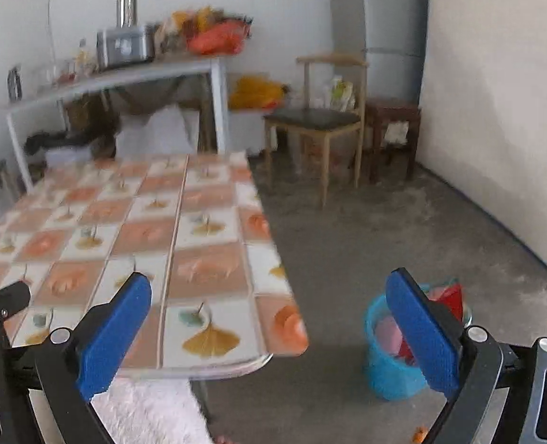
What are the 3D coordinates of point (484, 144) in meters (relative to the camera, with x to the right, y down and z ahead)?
(1.109, -0.371, 1.200)

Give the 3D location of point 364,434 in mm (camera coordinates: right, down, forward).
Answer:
(211, 503, 526)

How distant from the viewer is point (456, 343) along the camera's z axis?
0.067 metres

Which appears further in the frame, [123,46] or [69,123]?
[69,123]

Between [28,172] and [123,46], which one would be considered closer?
[123,46]

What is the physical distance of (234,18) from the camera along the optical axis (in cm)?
172.9

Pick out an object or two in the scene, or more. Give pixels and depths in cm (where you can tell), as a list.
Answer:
- chair [317, 127]: 121.9 cm
- small orange scrap [418, 433]
- refrigerator [378, 3]: 144.4 cm
- upright mattress [521, 94]

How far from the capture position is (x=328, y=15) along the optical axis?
198.5 cm

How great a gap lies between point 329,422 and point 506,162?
1.335m

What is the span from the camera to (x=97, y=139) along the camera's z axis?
1.320 metres

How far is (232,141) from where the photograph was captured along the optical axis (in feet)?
6.483

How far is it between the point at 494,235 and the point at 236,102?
1932 mm

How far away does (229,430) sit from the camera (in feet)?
1.825

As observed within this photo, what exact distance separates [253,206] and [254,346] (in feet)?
0.898

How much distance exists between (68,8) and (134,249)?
281.9cm

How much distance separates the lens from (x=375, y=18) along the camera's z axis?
150.4cm

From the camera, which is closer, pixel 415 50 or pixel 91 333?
pixel 91 333

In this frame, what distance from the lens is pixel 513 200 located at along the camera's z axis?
104.4 cm
